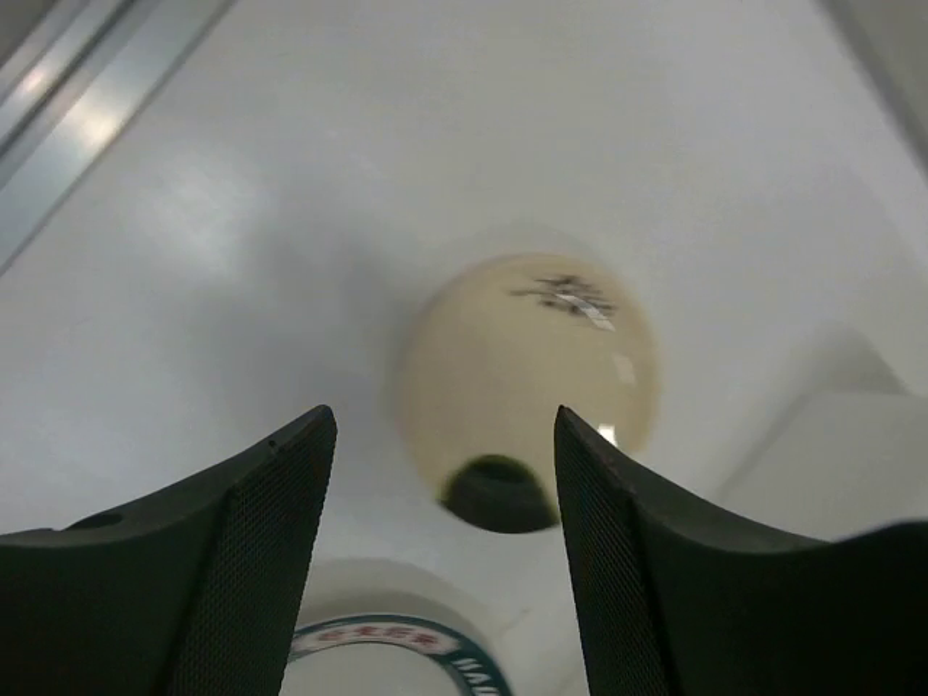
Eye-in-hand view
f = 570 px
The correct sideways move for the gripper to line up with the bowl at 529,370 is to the right.
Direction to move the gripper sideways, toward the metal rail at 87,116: left.
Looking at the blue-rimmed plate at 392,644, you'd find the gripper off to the right in this shot.
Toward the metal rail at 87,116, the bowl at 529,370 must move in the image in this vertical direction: up.
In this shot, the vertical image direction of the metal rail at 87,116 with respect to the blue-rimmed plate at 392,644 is up.
